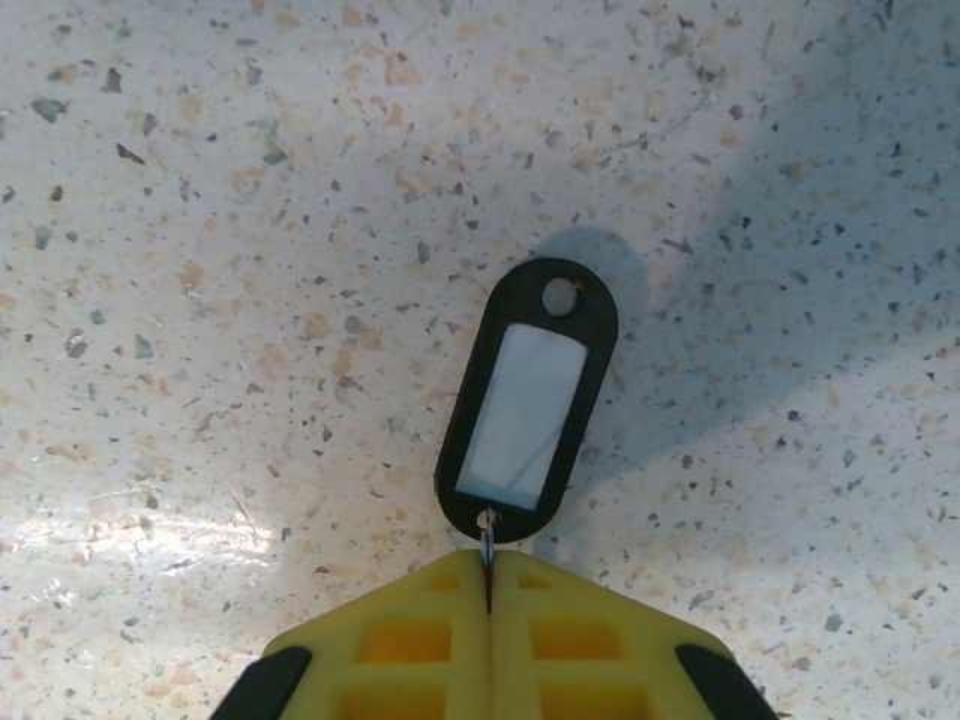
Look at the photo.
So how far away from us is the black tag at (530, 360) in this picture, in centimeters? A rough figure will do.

10 cm

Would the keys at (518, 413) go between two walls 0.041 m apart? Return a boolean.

true

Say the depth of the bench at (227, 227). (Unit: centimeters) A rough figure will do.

9 cm

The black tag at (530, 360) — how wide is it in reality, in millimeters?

22 mm

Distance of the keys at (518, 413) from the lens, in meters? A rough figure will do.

0.10 m

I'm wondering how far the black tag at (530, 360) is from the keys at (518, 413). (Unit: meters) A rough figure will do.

0.01 m

